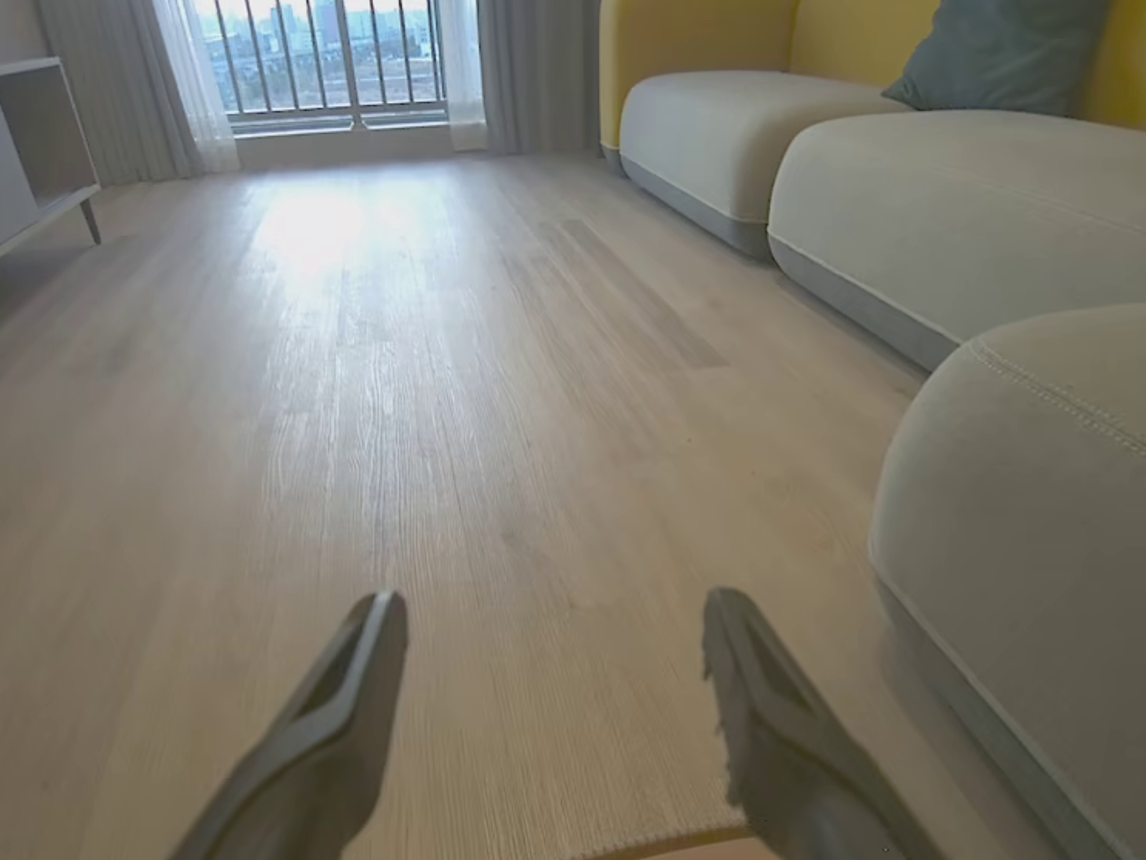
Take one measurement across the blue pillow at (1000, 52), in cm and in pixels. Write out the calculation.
Actual span ≈ 38.6 cm
Edge pixels: (914, 52), (1094, 52)
Span in pixels = 1094 - 914 = 180 px
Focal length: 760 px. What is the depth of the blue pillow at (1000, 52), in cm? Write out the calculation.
Distance from the camera = focal length × actual span / span in pixels = 760 × 38.6 / 180 = 163.0 cm
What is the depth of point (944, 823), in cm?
61.6
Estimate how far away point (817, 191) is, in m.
1.520
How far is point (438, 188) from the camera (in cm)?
279.2
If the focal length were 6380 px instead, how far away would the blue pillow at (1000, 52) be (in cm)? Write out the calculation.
Distance from the camera = focal length × actual span / span in pixels = 6380 × 38.6 / 180 = 1368.2 cm
